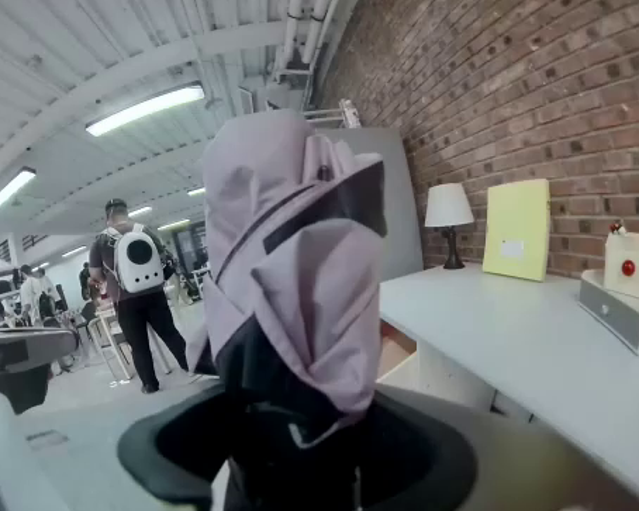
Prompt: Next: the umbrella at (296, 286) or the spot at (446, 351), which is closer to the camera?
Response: the umbrella at (296, 286)

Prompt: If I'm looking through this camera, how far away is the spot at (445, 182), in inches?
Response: around 38.7 in

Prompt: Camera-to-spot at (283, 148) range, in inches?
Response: around 2.9 in

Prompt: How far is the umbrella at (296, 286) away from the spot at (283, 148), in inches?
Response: around 2.0 in

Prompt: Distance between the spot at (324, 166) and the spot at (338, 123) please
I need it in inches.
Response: around 75.7 in

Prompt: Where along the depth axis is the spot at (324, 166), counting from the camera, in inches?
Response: around 2.9 in

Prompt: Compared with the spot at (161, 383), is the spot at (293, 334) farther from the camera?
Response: no

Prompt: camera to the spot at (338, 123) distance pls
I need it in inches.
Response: around 65.4 in

